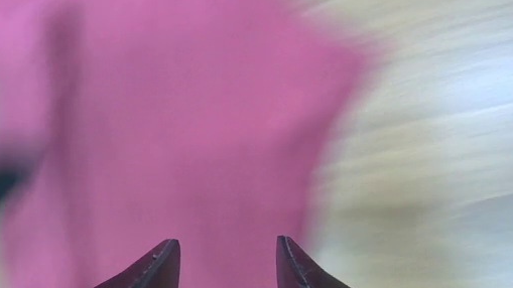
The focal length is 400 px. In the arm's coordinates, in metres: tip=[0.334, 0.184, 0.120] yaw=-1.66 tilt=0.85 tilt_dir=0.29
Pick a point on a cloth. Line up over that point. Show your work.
Cloth: pixel (179, 99)
Where the gripper would land: (293, 213)
Offset right in the image ≈ -0.070 m
Offset up in the image ≈ 0.069 m
Image right, in the arm's axes = (cos(yaw), sin(yaw)) = (cos(-1.66), sin(-1.66)) = (-0.089, -0.996)
Image up, in the arm's axes = (-sin(yaw), cos(yaw)) = (0.996, -0.089)
Move = offset right · image right + offset up · image up = -0.070 · (-0.089, -0.996) + 0.069 · (0.996, -0.089) = (0.075, 0.064) m
Goal = tip + move = (0.334, 0.184) + (0.075, 0.064) = (0.409, 0.248) m
Length of the move = √(0.075² + 0.064²) = 0.099 m
Lined up before the move (within 0.02 m)? 0.099 ≥ 0.02, so no
